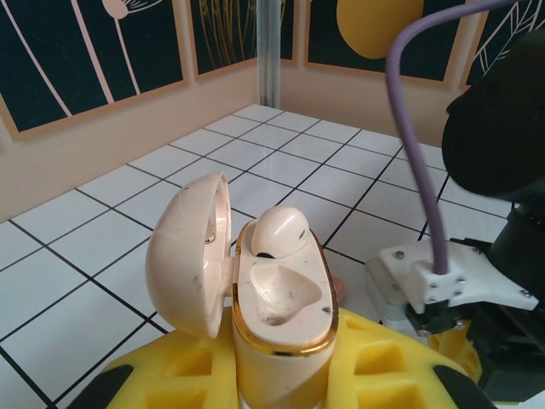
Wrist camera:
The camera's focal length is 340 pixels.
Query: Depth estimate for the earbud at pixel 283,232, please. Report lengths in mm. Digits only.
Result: 82
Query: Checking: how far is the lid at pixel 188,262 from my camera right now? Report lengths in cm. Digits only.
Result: 6.4
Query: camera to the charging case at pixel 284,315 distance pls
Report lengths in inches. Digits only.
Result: 2.8
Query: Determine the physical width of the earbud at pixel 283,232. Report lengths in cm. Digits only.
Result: 1.4
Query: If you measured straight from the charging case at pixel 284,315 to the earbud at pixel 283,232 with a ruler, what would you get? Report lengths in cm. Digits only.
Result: 2.0
